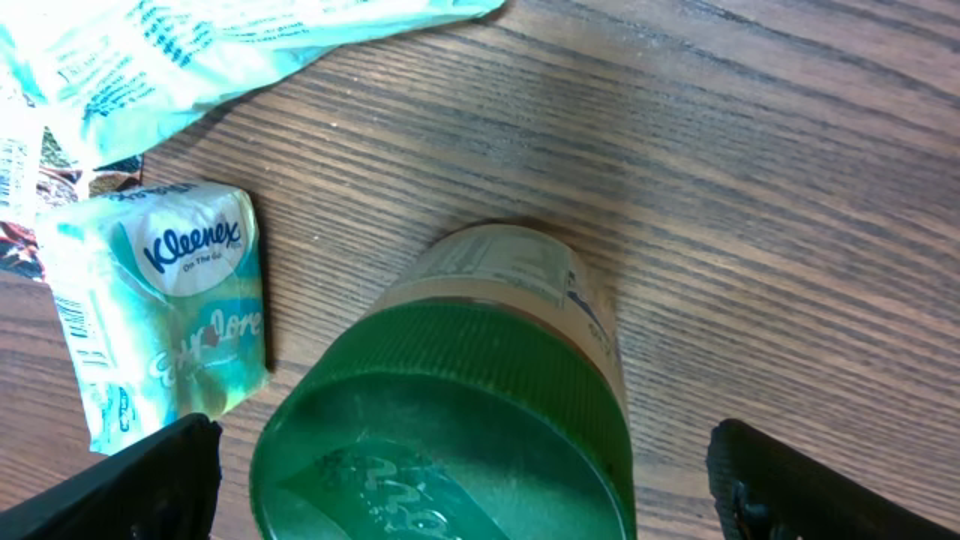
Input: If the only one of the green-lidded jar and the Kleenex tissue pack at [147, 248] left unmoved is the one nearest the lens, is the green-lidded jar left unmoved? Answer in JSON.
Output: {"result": "yes"}
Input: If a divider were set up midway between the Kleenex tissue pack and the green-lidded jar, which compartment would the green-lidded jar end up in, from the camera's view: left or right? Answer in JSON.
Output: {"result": "right"}
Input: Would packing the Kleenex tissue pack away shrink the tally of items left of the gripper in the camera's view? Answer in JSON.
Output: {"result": "yes"}
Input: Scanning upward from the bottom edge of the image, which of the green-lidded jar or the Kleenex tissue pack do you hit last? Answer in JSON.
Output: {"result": "the Kleenex tissue pack"}
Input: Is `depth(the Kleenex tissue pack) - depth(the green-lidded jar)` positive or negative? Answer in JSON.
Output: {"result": "positive"}
